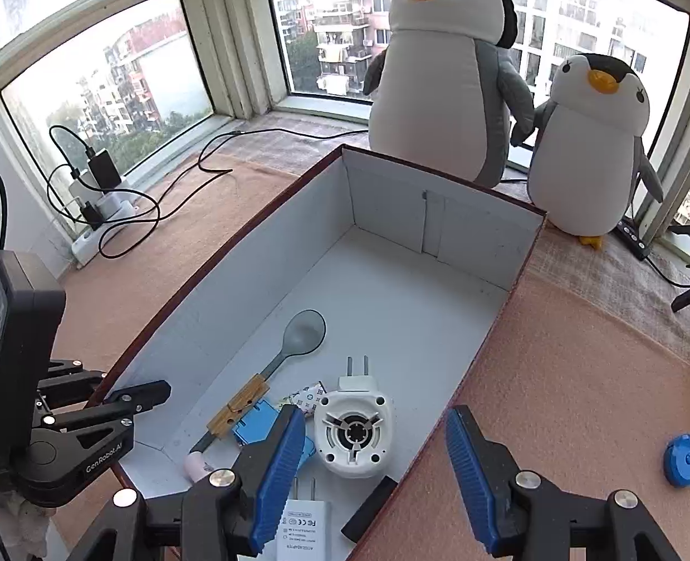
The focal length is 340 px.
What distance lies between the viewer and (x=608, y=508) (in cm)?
5.0

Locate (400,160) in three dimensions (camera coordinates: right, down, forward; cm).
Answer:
(4.6, -10.3, 27.9)

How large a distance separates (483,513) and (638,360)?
30.1 cm

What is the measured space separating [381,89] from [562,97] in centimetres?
21.0

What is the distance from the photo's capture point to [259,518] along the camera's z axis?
0.064 meters

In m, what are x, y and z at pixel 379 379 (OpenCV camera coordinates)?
(0.027, 0.079, 0.267)

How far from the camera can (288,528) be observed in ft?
0.598

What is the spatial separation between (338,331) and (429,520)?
0.173 metres

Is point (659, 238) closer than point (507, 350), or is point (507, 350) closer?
point (507, 350)

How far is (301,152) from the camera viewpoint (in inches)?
20.30

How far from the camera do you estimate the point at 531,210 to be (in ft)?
0.742

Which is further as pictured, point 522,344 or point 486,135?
point 486,135

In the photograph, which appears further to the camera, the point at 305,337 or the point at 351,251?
the point at 351,251

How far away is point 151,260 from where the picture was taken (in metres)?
0.409

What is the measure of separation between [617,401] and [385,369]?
0.214 meters

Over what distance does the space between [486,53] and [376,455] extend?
376 mm

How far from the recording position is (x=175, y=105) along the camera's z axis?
0.563m

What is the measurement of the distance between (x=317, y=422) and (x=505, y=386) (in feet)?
0.505

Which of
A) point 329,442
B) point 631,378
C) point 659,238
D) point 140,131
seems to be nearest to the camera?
point 329,442

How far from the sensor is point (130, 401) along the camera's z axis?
0.617 feet

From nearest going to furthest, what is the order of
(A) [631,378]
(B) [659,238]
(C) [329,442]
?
(C) [329,442] < (A) [631,378] < (B) [659,238]

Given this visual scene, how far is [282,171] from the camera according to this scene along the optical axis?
480 mm

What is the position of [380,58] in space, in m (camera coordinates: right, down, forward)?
(0.037, -0.287, 0.374)
